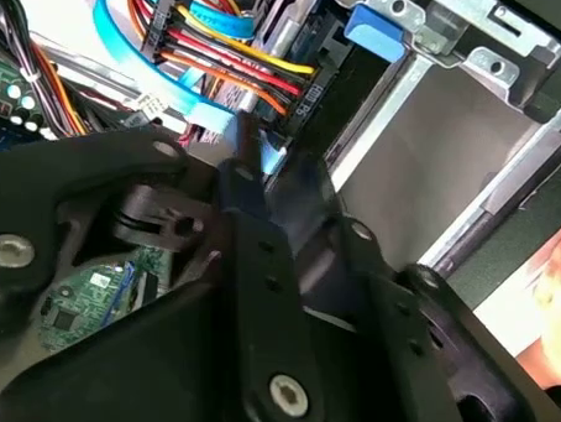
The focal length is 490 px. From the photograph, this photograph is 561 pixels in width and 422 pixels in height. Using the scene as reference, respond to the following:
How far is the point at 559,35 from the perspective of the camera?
131 millimetres

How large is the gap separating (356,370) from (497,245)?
98mm

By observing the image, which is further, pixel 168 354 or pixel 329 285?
pixel 329 285

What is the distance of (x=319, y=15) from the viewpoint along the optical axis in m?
0.145

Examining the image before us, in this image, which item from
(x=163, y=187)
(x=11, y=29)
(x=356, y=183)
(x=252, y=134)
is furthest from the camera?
(x=356, y=183)

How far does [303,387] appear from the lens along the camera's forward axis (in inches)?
2.69

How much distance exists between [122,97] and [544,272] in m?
0.350

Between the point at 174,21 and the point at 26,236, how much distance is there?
0.305 ft

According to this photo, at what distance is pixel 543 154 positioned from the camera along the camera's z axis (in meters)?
0.154

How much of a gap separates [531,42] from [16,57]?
0.670 ft

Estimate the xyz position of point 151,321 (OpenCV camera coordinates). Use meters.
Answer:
(-0.020, 0.017, 0.074)

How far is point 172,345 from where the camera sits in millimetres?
72

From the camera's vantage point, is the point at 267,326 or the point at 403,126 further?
the point at 403,126

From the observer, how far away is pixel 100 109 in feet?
0.811

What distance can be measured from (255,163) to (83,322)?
1.053 feet

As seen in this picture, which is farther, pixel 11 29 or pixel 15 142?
pixel 15 142

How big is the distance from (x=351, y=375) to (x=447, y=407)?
15 mm

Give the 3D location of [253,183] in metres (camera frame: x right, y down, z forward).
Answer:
(-0.006, -0.006, 0.114)

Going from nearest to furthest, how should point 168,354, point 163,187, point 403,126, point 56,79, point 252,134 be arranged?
point 168,354, point 163,187, point 252,134, point 56,79, point 403,126

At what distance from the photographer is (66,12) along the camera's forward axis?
27.0cm

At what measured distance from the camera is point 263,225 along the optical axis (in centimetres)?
9.7

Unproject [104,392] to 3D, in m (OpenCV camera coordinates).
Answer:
(-0.022, 0.023, 0.060)

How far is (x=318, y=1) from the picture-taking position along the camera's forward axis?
0.143 metres
